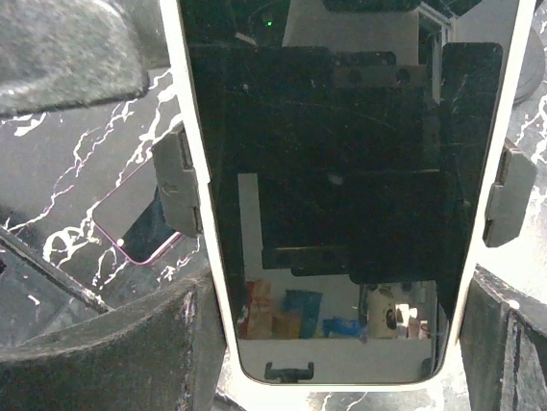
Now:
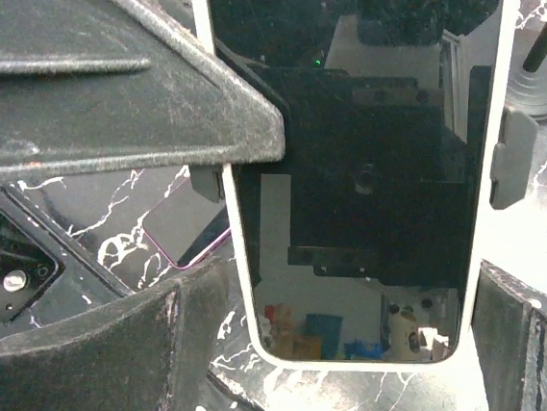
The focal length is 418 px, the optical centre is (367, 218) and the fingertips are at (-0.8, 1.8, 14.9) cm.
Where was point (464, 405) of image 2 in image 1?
[434, 387]
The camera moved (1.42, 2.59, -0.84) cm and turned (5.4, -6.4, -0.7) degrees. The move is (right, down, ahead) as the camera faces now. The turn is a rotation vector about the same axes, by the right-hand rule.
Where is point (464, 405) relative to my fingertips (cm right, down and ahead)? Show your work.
Match in image 1: (434, 387)
Lens distortion: small
With the camera's turn undone = (434, 387) rotated by (-5.4, 6.4, 0.7) degrees = (485, 441)
Shift in y = 441 - 405 = 36 px
Pixels from centre = 441 - 218 = 223 px
Depth = (focal length * move down - pixels from centre * move ahead) / shift = (418 * 2.59 - 223 * (-0.84)) / 36 = (1082.62 - (-187.32)) / 36 = 1269.94 / 36 = 35.3 cm
Right of the camera: about 8.3 cm
Down from the camera: about 16.0 cm
From the fingertips = (right, down, depth) - fingertips = (8.3, 16.0, 35.3) - (-0.8, 1.8, 14.9) = (9.1, 14.2, 20.4) cm
If I closed now, would that point be between the fingertips? no
